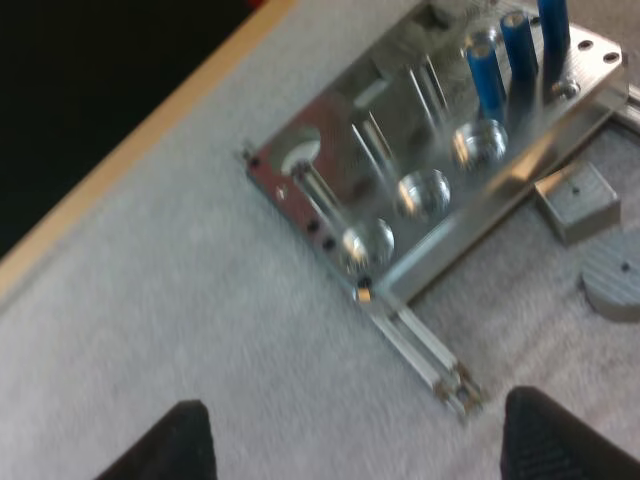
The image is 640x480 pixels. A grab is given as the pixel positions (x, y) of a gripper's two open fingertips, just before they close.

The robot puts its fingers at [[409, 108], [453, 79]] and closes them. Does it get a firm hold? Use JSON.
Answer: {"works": true}

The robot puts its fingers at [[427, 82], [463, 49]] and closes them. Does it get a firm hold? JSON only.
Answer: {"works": false, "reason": "finger_hits_object"}

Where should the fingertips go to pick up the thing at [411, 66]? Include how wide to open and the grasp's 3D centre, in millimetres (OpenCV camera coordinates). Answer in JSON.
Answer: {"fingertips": [[409, 104], [450, 80]], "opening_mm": 33, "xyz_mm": [71, -116, 444]}

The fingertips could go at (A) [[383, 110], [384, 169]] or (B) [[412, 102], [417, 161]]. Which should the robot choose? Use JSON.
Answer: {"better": "A", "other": "misses"}

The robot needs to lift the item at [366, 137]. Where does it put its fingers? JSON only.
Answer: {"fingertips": [[349, 157], [397, 128]]}

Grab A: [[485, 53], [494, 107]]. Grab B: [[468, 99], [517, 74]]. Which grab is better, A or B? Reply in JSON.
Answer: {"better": "B", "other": "blocked"}

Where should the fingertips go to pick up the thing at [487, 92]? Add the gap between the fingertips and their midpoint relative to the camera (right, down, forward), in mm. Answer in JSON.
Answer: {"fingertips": [[467, 87], [508, 70]], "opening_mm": 29, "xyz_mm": [107, -119, 424]}

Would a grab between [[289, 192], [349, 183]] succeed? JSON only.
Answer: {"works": true}

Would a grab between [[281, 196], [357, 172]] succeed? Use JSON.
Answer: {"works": true}

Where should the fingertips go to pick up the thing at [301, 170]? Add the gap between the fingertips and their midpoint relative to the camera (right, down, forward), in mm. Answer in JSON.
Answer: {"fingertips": [[297, 209], [338, 175]], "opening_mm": 39, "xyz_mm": [-11, -42, 442]}

